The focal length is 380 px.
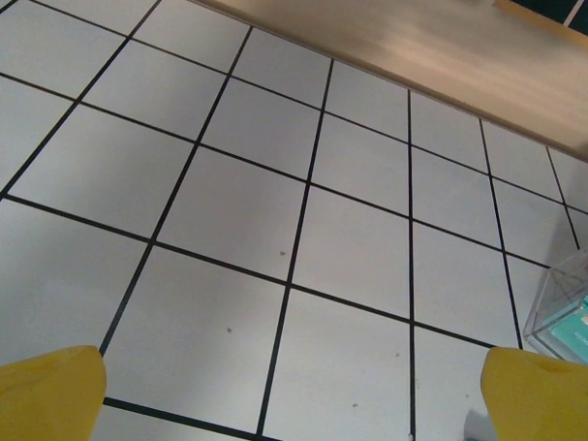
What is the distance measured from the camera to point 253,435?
216 mm

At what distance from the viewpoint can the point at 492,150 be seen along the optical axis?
17.82 inches

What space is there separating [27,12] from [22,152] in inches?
6.48

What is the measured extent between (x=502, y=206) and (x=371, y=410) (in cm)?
26.7

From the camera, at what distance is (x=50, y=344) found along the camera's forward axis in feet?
0.682

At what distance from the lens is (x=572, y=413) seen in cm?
6.7

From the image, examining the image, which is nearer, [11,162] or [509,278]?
[11,162]

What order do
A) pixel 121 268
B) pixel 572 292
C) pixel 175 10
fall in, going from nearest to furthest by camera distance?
pixel 121 268 < pixel 572 292 < pixel 175 10

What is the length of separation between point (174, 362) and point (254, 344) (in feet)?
0.163

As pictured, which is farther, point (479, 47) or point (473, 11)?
point (479, 47)

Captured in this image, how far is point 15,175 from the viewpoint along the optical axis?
0.254 metres

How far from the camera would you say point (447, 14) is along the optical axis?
431mm

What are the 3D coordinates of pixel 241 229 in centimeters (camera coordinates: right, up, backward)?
(-3.9, -0.7, -28.8)

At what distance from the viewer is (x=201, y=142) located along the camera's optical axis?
32.0 centimetres

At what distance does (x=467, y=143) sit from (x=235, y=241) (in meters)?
0.309

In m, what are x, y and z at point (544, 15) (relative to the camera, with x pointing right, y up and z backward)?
(0.271, 0.221, -0.420)

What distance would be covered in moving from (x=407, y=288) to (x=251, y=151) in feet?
0.567

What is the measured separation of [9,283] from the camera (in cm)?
21.8

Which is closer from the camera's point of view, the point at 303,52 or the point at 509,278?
the point at 509,278

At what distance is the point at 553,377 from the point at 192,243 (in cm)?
23.0

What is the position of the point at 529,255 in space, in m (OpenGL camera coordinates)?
(0.229, -0.034, -0.374)

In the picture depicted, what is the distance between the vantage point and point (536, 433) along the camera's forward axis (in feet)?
0.249

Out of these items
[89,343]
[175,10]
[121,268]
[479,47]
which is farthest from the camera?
[479,47]
